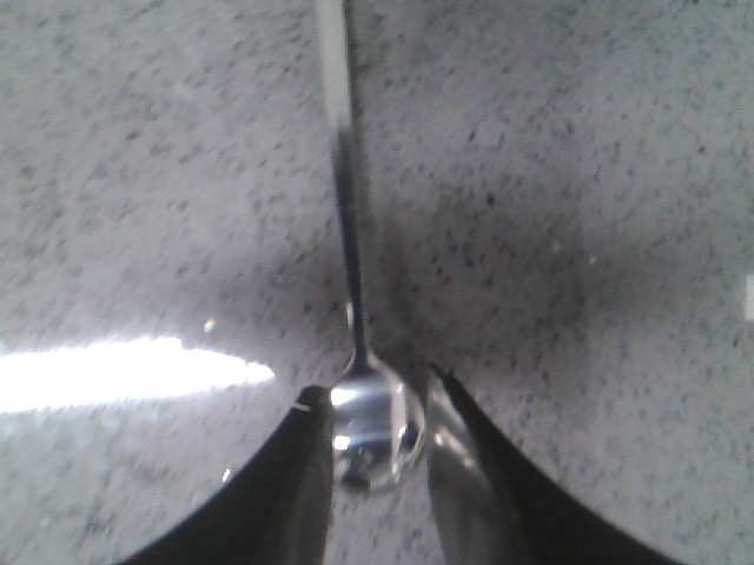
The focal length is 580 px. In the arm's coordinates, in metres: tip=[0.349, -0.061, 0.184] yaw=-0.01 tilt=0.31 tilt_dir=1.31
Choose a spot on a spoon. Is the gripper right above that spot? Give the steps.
Spoon: at (378, 411)
Where the gripper would land: (369, 355)
Offset right in the image ≈ 0.002 m
Offset up in the image ≈ -0.017 m
Image right, in the arm's axes = (cos(yaw), sin(yaw)) = (cos(-0.01), sin(-0.01)) = (1.000, -0.010)
Image up, in the arm's axes = (-sin(yaw), cos(yaw)) = (0.010, 1.000)
Move = offset right · image right + offset up · image up = 0.002 · (1.000, -0.010) + (-0.017) · (0.010, 1.000) = (0.002, -0.017) m
New position = tip + move = (0.349, -0.061) + (0.002, -0.017) = (0.351, -0.078) m
Length of the move = √(0.002² + (-0.017)²) = 0.017 m
Lined up (within 0.02 m)? 0.017 < 0.02, so yes
